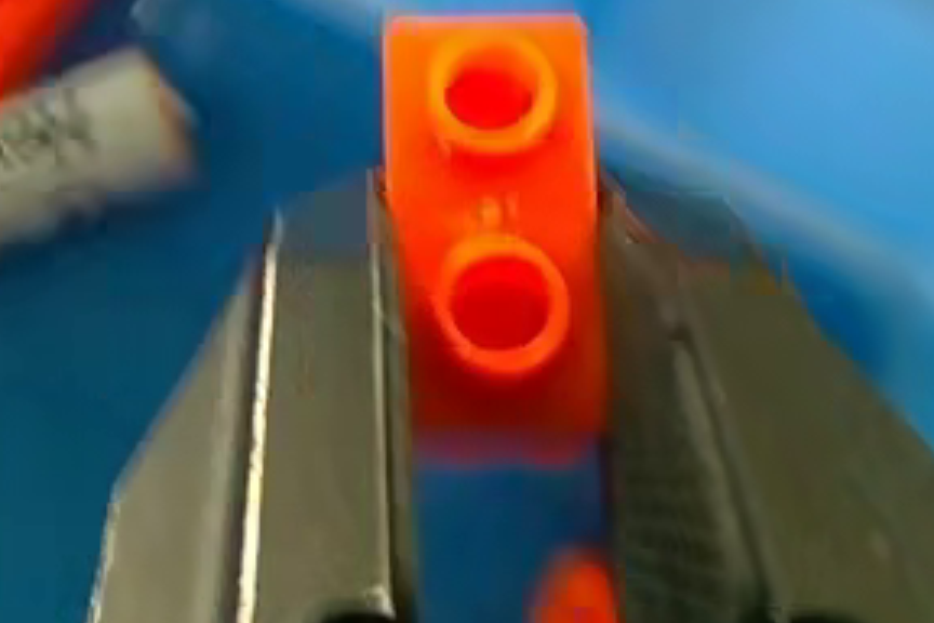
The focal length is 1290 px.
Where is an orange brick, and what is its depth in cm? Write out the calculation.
Position in the image: (494, 219)
Opposite edges: (484, 18), (498, 439)
Size in pixels = √((498 − 484)² + (439 − 18)²) = 421 px
Actual size ≈ 3.0 cm
Depth = focal length × actual size / size in pixels = 1290 × 3.0 / 421 = 9.2 cm
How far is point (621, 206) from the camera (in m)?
0.087
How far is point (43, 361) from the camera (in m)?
0.136
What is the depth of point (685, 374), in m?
0.069
